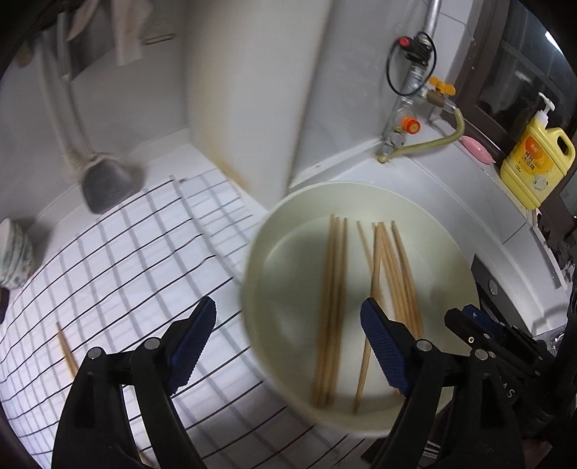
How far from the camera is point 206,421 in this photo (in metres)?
0.165

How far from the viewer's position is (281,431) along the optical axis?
0.557 ft

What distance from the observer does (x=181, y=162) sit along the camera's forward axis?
1.236 feet

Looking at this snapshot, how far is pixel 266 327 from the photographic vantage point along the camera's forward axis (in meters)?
0.215

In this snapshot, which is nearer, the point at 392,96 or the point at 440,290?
the point at 440,290

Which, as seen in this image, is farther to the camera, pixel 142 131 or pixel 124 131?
pixel 142 131

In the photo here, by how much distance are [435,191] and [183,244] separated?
1.679 ft

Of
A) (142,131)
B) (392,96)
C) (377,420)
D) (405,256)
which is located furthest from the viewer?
(392,96)

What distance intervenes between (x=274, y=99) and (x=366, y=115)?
0.220m

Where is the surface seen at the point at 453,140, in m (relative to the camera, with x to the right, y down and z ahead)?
(0.312, -0.190, 0.299)

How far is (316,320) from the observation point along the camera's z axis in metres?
0.227

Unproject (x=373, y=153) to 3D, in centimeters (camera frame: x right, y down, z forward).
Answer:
(19.6, -20.0, 45.4)

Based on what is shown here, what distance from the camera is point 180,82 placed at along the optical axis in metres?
0.297

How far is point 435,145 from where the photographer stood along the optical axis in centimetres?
33.6

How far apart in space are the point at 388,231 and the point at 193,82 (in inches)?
16.00

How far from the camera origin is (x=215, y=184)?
32.9 centimetres

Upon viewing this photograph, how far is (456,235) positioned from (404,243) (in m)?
0.201
